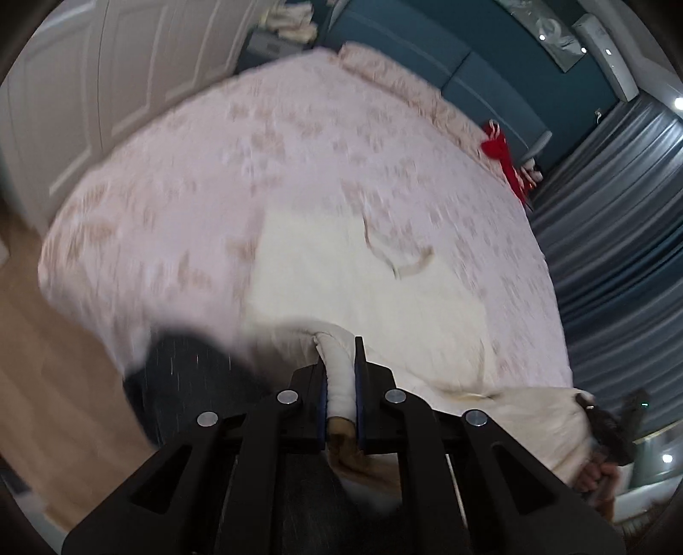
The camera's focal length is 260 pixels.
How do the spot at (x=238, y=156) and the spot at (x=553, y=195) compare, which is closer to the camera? The spot at (x=238, y=156).
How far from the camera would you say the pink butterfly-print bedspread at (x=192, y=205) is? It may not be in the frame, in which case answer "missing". 36.5 cm.
